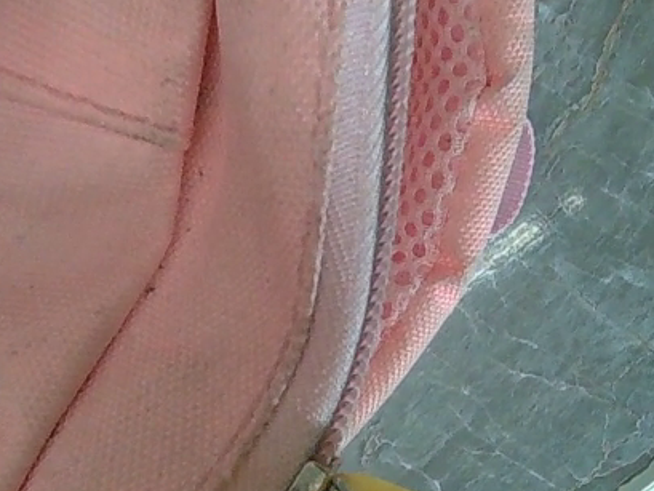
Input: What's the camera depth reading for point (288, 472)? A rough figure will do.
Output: 6 cm
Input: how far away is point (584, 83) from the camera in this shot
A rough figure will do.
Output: 17 cm
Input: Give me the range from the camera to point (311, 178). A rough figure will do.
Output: 6 cm
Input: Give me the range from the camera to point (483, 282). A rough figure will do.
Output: 18 cm
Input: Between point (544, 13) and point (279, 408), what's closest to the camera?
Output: point (279, 408)
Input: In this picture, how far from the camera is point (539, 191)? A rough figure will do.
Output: 18 cm
